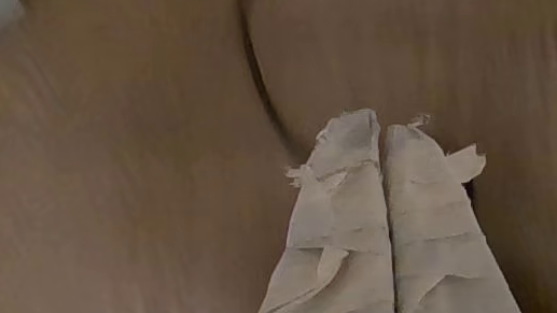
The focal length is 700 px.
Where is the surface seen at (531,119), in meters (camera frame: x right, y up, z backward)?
(0.296, 0.043, -0.802)

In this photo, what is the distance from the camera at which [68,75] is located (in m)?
0.704

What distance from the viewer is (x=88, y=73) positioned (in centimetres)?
70.7

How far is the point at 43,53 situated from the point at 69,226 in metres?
0.176

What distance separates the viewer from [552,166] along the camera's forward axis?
81.4 cm

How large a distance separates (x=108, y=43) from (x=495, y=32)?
0.423 m

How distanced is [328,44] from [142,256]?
299mm

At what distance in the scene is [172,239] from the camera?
2.433 ft

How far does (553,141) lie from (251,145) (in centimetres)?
36.0

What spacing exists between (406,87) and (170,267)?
0.323m

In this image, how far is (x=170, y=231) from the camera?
29.14 inches

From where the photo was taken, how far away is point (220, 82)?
73.1 cm

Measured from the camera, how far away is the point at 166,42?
0.716 meters

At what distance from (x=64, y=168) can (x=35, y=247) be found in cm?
8.7

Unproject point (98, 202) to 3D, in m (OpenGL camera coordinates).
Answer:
(-0.184, -0.048, -0.723)

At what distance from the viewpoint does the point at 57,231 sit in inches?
28.31

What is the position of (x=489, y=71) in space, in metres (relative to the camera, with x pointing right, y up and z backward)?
(0.241, 0.097, -0.785)

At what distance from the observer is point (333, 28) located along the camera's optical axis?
746 mm
